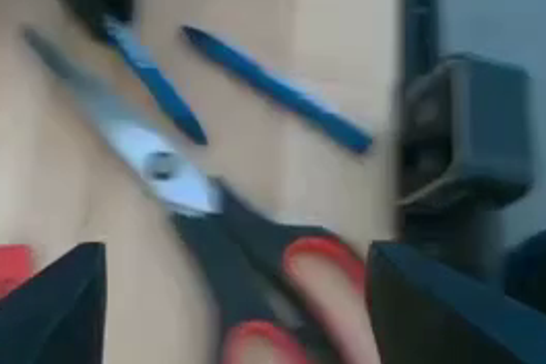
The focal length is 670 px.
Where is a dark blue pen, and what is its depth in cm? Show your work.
Location: (290, 98)
Edges: (185, 27), (368, 147)
Size in pixels = √((368 - 185)² + (147 - 27)²) = 219 px
True size ≈ 8.6 cm
Distance from the camera = focal length × true size / size in pixels = 670 × 8.6 / 219 = 26.3 cm
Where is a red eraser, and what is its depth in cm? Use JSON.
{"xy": [1, 263], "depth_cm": 22.7}
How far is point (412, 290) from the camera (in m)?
0.089
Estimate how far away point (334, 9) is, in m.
0.285
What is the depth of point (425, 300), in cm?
8.6
